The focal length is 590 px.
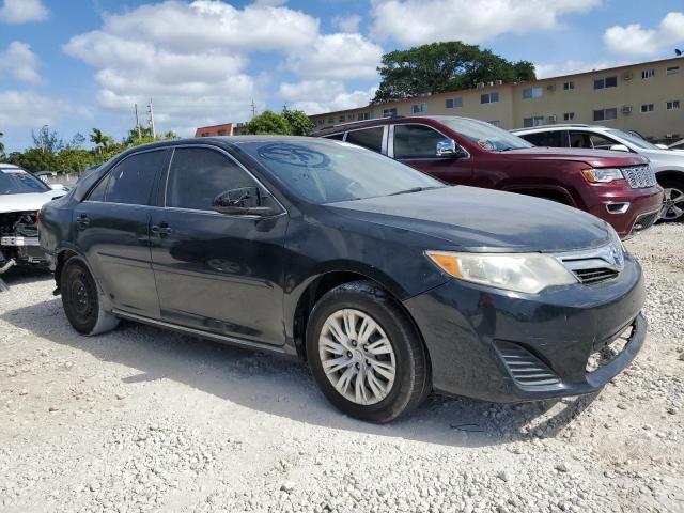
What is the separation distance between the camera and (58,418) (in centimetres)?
347

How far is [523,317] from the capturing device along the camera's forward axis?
263cm

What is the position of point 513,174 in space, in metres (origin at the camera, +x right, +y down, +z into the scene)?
(1.78, -0.85, 6.10)

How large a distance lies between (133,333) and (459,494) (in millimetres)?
3436

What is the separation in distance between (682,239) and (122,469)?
750cm

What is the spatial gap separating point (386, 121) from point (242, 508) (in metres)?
5.45

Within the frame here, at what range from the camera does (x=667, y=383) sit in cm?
338

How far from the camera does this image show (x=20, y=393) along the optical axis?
389 centimetres

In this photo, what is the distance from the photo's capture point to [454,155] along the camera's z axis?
6496 millimetres

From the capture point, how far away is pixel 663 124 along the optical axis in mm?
36062

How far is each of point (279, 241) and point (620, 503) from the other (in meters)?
2.07

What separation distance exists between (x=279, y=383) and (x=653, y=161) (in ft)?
25.7

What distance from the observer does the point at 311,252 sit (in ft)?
10.5

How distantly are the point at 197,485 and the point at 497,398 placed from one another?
1419 millimetres

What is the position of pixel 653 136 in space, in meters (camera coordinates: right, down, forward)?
(19.43, -7.50, 36.66)

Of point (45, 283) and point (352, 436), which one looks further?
point (45, 283)

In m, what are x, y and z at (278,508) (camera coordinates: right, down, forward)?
(-0.27, 1.05, 2.45)

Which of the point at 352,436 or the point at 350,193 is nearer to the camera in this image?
the point at 352,436

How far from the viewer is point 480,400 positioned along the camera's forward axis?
2.76m

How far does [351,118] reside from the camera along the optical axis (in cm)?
5069

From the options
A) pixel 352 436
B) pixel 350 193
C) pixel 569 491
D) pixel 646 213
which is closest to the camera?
pixel 569 491

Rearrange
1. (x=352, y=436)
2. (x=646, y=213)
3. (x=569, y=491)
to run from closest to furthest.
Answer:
(x=569, y=491)
(x=352, y=436)
(x=646, y=213)
